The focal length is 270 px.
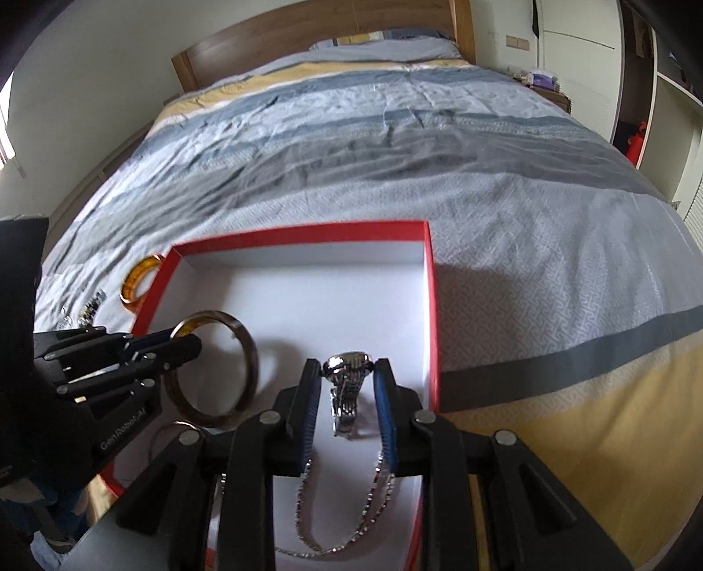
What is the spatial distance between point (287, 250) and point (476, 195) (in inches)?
6.59

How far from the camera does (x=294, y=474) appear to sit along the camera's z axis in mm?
63

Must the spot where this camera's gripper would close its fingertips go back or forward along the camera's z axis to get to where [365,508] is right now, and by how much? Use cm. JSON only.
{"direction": "back", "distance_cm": 2.2}

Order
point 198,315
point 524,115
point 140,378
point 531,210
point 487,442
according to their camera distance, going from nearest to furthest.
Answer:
point 487,442 < point 140,378 < point 198,315 < point 531,210 < point 524,115

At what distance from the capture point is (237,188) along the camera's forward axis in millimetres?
312

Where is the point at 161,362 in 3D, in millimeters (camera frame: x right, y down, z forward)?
(-112, 40, 131)

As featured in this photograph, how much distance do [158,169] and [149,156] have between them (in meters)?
0.398

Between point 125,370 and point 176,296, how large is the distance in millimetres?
108

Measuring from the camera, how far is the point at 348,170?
274 millimetres

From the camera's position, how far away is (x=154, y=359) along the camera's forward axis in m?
0.124

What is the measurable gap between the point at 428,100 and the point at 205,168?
0.458 metres

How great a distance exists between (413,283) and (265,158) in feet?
1.042

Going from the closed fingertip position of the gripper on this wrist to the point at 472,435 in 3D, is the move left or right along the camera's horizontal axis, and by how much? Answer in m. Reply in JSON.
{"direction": "right", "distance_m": 0.038}

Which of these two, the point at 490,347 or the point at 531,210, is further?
the point at 531,210

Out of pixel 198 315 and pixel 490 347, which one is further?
pixel 198 315

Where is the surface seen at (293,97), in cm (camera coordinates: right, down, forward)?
(-16.2, -59.3, 63.8)

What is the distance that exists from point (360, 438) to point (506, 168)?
0.950 ft

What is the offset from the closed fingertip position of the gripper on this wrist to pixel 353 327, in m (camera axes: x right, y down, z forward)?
(0.002, -0.017, 0.036)

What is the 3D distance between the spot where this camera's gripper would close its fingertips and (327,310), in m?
0.055

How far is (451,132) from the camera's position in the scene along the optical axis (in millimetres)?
307

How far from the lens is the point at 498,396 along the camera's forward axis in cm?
12.4

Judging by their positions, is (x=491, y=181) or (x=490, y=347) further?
(x=491, y=181)

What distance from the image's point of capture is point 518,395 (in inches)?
4.72

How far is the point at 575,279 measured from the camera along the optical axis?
14.4 cm

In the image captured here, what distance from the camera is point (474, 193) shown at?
208mm

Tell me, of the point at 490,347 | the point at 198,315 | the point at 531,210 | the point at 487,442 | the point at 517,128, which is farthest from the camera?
the point at 517,128

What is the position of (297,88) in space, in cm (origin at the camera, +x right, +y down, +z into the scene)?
(-17.5, -72.6, 72.8)
